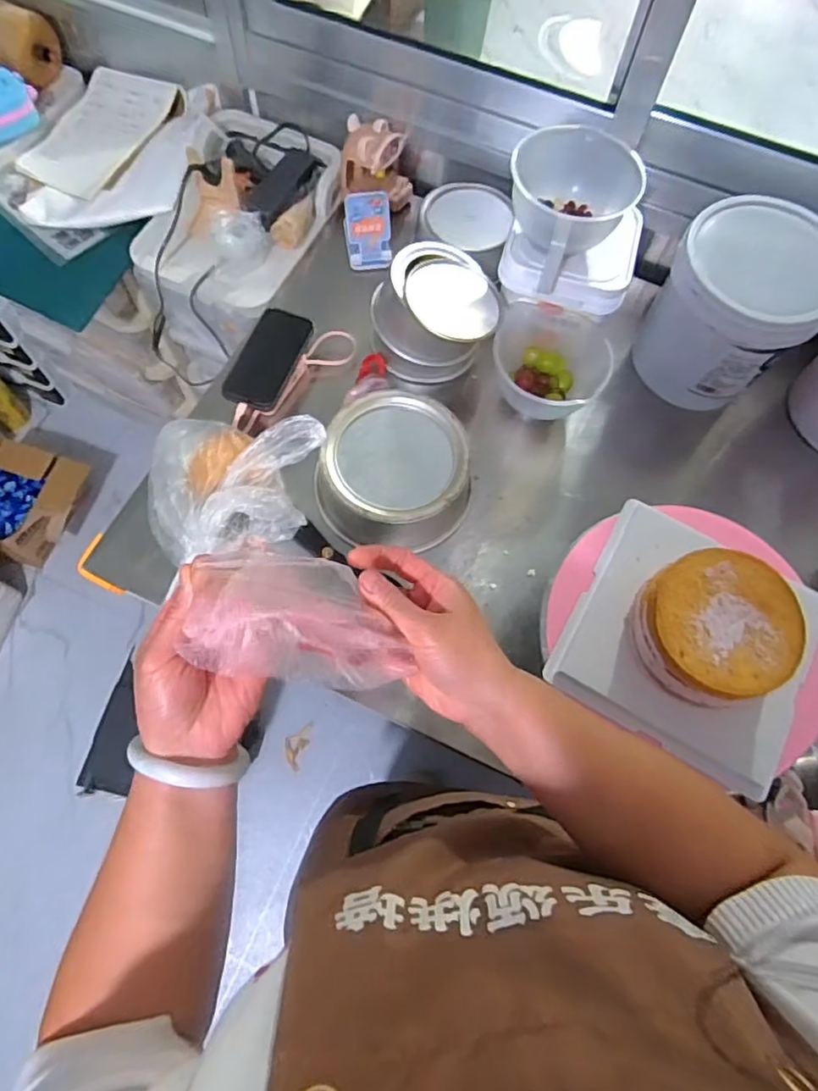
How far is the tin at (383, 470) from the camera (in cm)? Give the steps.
Opposite edges: (392, 389), (392, 546)
True size ~ 20.1 cm
Apparent size = 546 - 389 = 157 px
Focal length ~ 580 px
Depth = focal length * true size / apparent size = 580 * 20.1 / 157 = 74.3 cm
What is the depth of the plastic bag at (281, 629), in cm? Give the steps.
Opposite edges: (181, 627), (411, 653)
True size ~ 14.6 cm
Apparent size = sqrt((411 - 181)**2 + (653 - 627)**2) = 231 px
Depth = focal length * true size / apparent size = 580 * 14.6 / 231 = 36.7 cm
